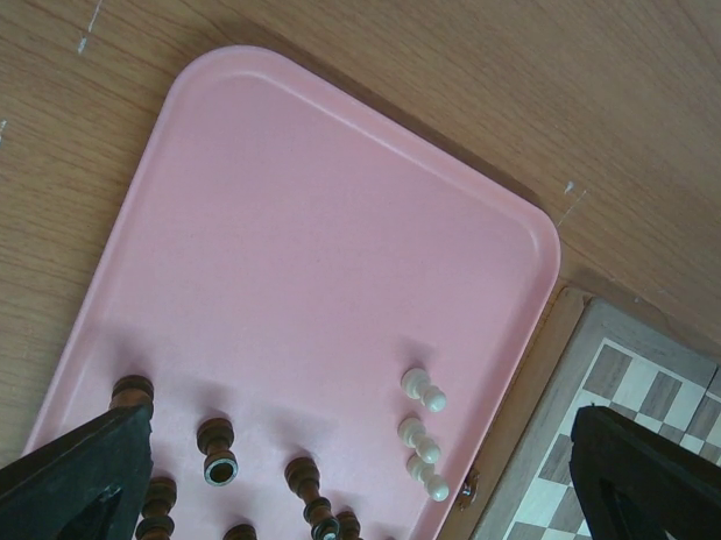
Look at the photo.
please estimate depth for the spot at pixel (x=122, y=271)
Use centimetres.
about 18.7cm
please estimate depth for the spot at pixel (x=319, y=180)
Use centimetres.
about 21.1cm
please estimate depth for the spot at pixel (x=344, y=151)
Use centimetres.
about 21.2cm
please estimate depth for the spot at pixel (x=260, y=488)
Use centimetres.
about 23.3cm
